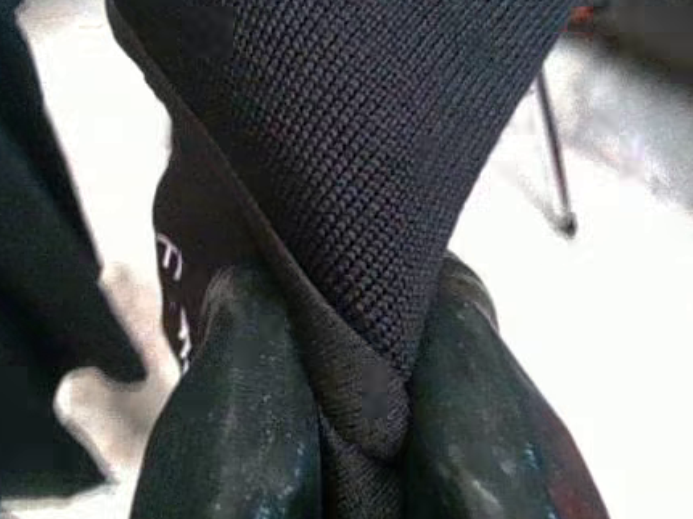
**Question:** How much further from the camera does the spot at pixel (584, 121) appear to be than the spot at pixel (288, 159)? In millimetres, please.
**Answer:** 996

**Question:** If I drew a straight line from the spot at pixel (682, 349) to the spot at pixel (225, 359), how long would it be? In millimetres, please.
**Answer:** 920

**Question:** What is the distance between the camera and the spot at pixel (661, 40)? In millimetres, please.
**Answer:** 951

